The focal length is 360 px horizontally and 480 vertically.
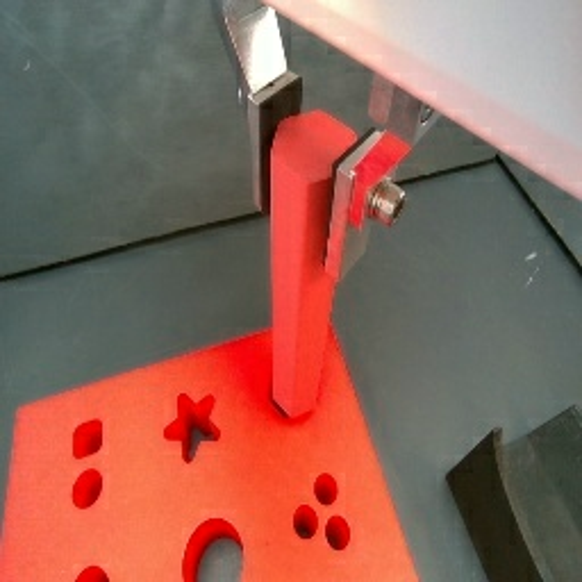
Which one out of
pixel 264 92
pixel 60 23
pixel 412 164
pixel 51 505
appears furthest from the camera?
pixel 412 164

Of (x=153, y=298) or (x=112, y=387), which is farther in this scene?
(x=153, y=298)

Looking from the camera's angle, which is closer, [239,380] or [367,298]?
[239,380]

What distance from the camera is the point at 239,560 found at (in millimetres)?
245

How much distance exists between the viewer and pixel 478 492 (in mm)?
243

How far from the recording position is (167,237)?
382 mm

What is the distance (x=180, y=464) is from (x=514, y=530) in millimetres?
211

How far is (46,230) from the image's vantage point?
1.139 feet

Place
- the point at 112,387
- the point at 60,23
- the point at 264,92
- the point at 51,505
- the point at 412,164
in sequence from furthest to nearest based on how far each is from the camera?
the point at 412,164
the point at 60,23
the point at 112,387
the point at 51,505
the point at 264,92

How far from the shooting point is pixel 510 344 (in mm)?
338

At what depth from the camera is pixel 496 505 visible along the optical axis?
228 mm

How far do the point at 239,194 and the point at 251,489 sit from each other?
23.9cm

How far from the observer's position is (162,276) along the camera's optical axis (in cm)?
35.9

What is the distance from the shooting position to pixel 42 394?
298mm

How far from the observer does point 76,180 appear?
34.8cm

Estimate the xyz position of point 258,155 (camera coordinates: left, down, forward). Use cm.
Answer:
(1.0, -4.0, 13.6)

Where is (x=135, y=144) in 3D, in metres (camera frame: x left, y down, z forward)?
(0.149, -0.112, 0.355)

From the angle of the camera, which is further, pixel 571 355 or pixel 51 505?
pixel 571 355

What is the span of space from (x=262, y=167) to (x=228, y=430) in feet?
0.49

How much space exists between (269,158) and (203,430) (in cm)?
18.7

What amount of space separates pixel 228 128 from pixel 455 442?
0.31 meters

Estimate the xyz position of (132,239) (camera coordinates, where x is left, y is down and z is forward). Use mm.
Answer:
(156, -42, 367)

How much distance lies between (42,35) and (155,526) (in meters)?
0.34
